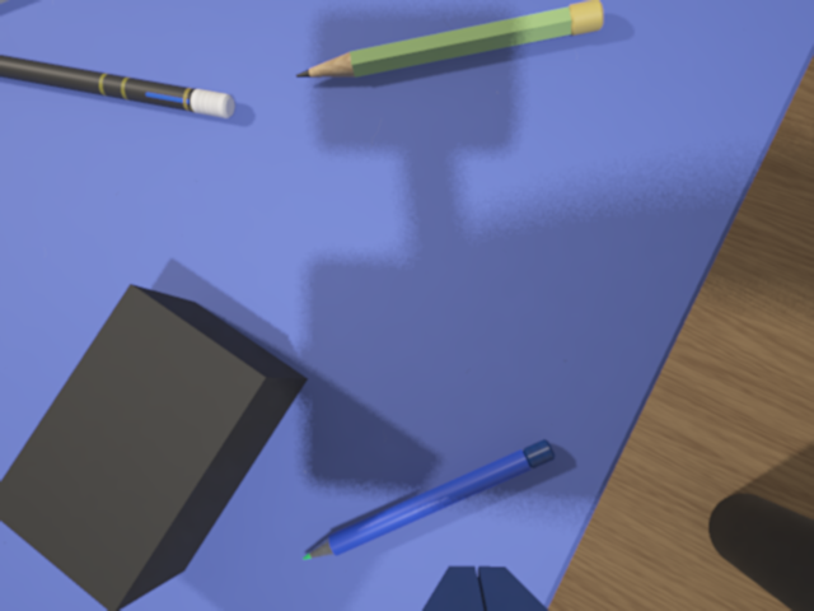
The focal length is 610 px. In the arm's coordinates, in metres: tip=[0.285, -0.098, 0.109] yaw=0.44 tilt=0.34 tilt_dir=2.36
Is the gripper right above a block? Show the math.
Block: pixel (145, 446)
Spot straight below the gripper: (484, 491)
Offset right in the picture ~ -0.100 m
Offset up in the picture ~ 0.017 m
Picture right, in the arm's axes = (cos(yaw), sin(yaw)) = (cos(0.44), sin(0.44)) = (0.905, 0.426)
Picture up, in the arm's axes = (-sin(yaw), cos(yaw)) = (-0.426, 0.905)
Move = offset right * picture right + offset up * picture up = -0.100 * (0.905, 0.426) + 0.017 * (-0.426, 0.905) = (-0.098, -0.027) m
Goal = tip + move = (0.285, -0.098) + (-0.098, -0.027) = (0.187, -0.125) m
Length of the move = sqrt((-0.098)**2 + (-0.027)**2) = 0.102 m
Lined up (within 0.02 m)? 0.102 >= 0.02, so no
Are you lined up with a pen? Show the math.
Pen: pixel (435, 499)
Spot straight below the gripper: (484, 491)
Offset right in the picture ~ -0.016 m
Offset up in the picture ~ -0.002 m
Picture right, in the arm's axes = (cos(yaw), sin(yaw)) = (cos(0.44), sin(0.44)) = (0.905, 0.426)
Picture up, in the arm's axes = (-sin(yaw), cos(yaw)) = (-0.426, 0.905)
Move = offset right * picture right + offset up * picture up = -0.016 * (0.905, 0.426) + (-0.002) * (-0.426, 0.905) = (-0.014, -0.009) m
Goal = tip + move = (0.285, -0.098) + (-0.014, -0.009) = (0.271, -0.107) m
Length of the move = sqrt((-0.014)**2 + (-0.009)**2) = 0.017 m
Lined up (within 0.02 m)? 0.017 < 0.02, so yes
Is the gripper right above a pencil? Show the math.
Pencil: pixel (464, 41)
Spot straight below the gripper: (484, 491)
Offset right in the picture ~ -0.005 m
Offset up in the picture ~ 0.158 m
Picture right, in the arm's axes = (cos(yaw), sin(yaw)) = (cos(0.44), sin(0.44)) = (0.905, 0.426)
Picture up, in the arm's axes = (-sin(yaw), cos(yaw)) = (-0.426, 0.905)
Move = offset right * picture right + offset up * picture up = -0.005 * (0.905, 0.426) + 0.158 * (-0.426, 0.905) = (-0.072, 0.141) m
Goal = tip + move = (0.285, -0.098) + (-0.072, 0.141) = (0.213, 0.043) m
Length of the move = sqrt((-0.072)**2 + 0.141**2) = 0.158 m
Lined up (within 0.02 m)? 0.158 >= 0.02, so no
